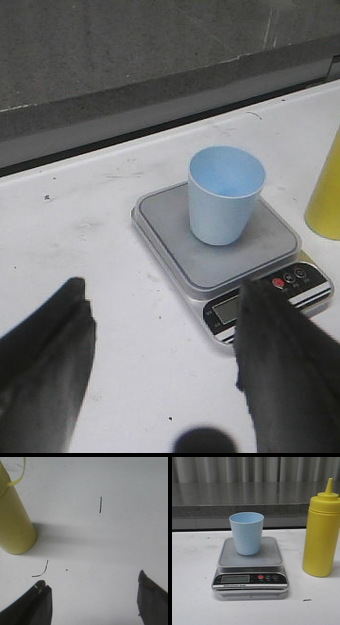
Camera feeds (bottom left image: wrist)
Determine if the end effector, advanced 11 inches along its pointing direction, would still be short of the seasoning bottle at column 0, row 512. no
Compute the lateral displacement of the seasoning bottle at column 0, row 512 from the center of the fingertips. Approximately 4.1 inches to the left.
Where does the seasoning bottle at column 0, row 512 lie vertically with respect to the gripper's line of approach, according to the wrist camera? That's 1.1 inches up, gripper frame.
